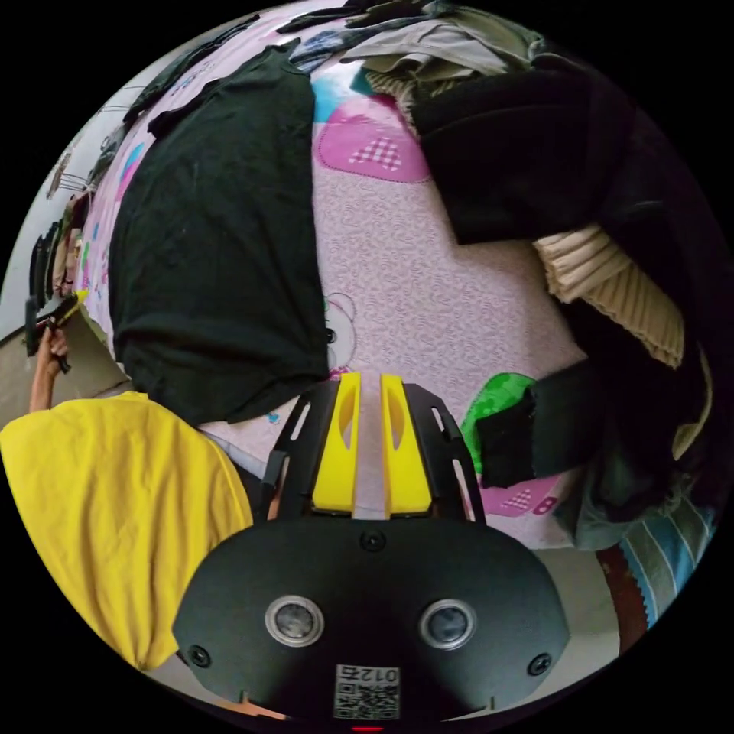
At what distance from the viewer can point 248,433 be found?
12.66 inches

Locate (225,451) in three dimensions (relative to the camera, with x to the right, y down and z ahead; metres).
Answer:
(-0.283, 0.151, 0.354)

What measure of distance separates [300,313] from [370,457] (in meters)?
0.21

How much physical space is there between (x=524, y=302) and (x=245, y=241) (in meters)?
0.35

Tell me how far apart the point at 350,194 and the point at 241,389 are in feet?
0.99

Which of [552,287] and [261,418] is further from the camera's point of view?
[261,418]

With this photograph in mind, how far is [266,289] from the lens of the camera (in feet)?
0.79

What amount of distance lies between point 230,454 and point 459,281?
47.3 centimetres

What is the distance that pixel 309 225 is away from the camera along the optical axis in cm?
20.8

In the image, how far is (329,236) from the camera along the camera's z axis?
0.710ft

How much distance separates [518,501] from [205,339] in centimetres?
59.6

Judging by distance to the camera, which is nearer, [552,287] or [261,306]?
[552,287]

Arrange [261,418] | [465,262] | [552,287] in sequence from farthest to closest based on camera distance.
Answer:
[261,418]
[465,262]
[552,287]

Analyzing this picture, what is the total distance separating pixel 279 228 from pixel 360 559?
0.30m

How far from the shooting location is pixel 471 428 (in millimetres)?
263

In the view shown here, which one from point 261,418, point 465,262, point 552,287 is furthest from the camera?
point 261,418

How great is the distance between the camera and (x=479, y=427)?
244mm

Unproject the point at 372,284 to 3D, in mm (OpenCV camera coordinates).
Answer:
(4, -100, 228)

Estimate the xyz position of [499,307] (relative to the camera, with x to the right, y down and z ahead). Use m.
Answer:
(0.148, -0.076, 0.212)

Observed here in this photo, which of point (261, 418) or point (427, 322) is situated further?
point (261, 418)

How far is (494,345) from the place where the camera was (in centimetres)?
22.7

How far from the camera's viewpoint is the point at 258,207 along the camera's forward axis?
20.3 cm

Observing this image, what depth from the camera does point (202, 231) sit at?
0.22m
